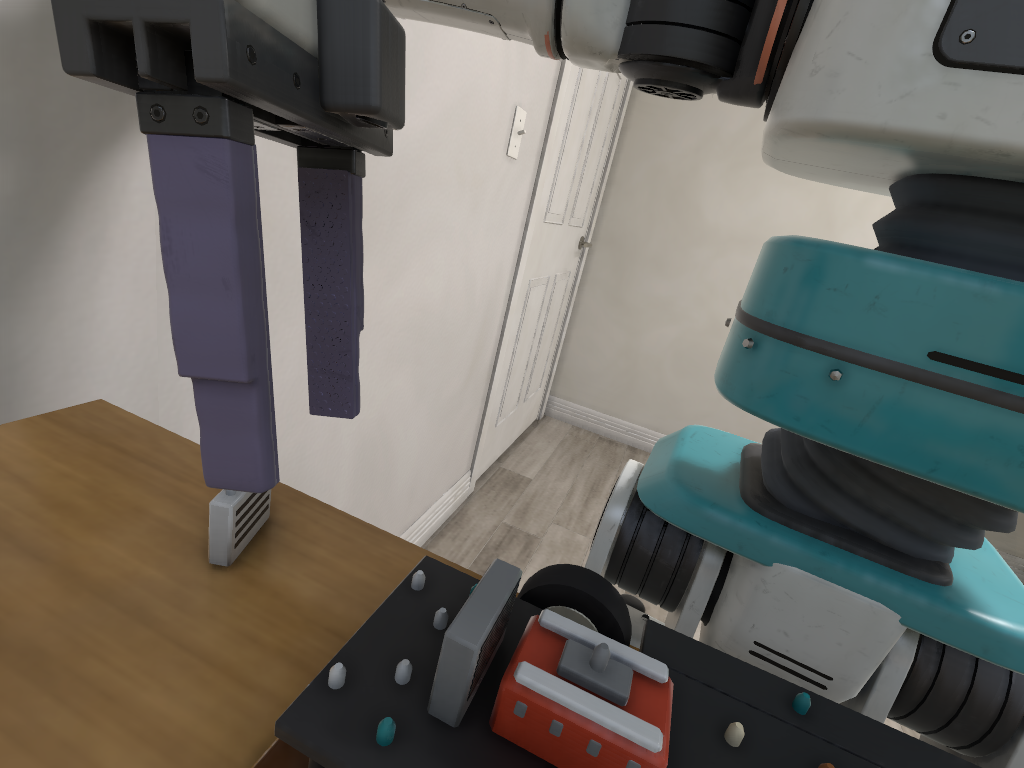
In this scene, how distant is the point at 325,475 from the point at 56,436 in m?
0.646

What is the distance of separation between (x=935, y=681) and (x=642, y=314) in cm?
214.9

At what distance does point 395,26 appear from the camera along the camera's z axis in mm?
180

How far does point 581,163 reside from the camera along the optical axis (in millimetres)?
1904

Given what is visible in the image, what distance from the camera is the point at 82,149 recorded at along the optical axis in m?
0.442

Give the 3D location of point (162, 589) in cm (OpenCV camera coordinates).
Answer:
(-17.1, 10.1, 24.8)

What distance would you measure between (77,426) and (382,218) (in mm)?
613

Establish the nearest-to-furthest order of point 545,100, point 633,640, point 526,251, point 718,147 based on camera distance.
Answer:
point 633,640
point 545,100
point 526,251
point 718,147

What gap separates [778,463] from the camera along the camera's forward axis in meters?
0.452

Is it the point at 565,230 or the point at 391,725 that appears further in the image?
the point at 565,230

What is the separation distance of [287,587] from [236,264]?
184 mm

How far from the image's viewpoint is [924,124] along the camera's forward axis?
25.1 cm

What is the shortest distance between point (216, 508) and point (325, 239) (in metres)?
0.145

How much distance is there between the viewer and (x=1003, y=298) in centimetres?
26.0

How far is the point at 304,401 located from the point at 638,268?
1.934 metres

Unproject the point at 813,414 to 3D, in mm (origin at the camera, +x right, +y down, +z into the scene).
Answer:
(185, 19, 311)

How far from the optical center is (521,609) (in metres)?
0.207

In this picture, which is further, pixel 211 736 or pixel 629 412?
pixel 629 412

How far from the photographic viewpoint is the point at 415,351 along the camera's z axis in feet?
3.758

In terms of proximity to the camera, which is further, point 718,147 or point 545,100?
point 718,147

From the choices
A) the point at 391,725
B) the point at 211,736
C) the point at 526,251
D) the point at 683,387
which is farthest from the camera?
the point at 683,387

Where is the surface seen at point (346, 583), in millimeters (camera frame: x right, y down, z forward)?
(-91, 109, 277)

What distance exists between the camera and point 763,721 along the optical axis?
0.183m
